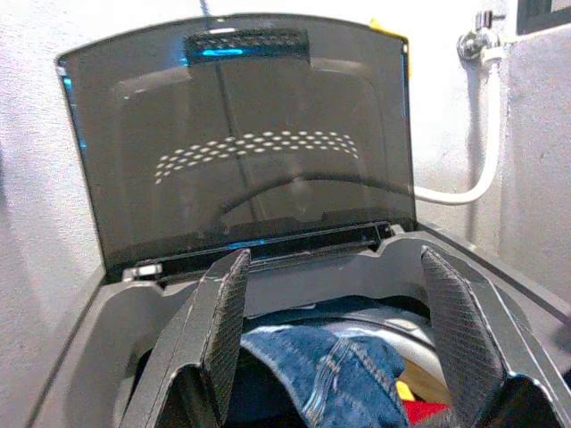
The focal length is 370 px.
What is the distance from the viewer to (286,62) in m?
0.454

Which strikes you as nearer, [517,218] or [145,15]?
[145,15]

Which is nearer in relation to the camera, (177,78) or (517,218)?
(177,78)

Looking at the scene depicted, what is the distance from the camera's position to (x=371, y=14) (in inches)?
25.63

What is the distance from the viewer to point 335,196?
51.0cm

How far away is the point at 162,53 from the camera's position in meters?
0.425

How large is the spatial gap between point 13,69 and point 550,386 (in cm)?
65.4

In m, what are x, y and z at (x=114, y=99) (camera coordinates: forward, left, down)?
(0.431, 0.207, -0.136)

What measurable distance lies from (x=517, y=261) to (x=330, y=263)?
21.94 inches

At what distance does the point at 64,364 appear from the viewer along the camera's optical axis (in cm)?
27.9

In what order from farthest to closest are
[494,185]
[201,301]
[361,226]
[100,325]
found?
[494,185] > [361,226] > [100,325] > [201,301]

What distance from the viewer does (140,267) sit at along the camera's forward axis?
0.420 metres

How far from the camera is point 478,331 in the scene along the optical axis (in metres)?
0.075

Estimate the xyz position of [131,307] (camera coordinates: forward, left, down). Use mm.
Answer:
(384, 166, 100)

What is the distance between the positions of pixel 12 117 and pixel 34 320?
0.309m

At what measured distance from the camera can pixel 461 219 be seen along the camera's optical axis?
0.737m

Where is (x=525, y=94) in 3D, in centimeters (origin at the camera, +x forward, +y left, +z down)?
(69.3, -45.6, -22.8)

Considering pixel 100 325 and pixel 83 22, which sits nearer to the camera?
pixel 100 325

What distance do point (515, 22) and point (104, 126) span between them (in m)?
0.755

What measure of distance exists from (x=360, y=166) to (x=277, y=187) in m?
0.123

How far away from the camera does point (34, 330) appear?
56.1 cm

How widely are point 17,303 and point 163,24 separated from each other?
44.9 centimetres

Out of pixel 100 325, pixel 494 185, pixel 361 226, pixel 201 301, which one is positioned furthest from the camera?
pixel 494 185
